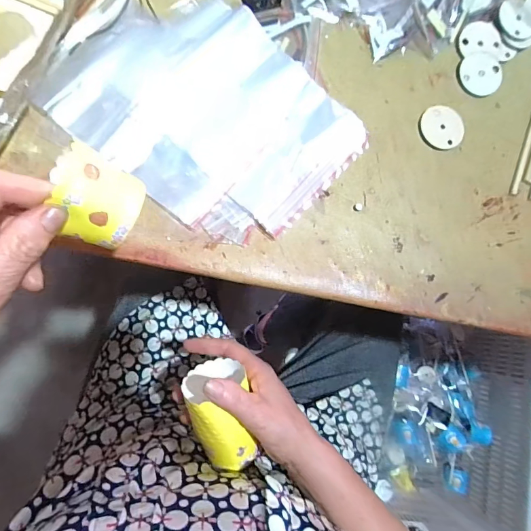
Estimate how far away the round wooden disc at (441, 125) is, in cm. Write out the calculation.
Edge pixels: (418, 128), (464, 128)
Actual span ≈ 4.3 cm
Span in the image = 464 - 418 = 46 px
Focal length ≈ 380 px
Depth = focal length * actual span / span in the image = 380 * 4.3 / 46 = 35.5 cm
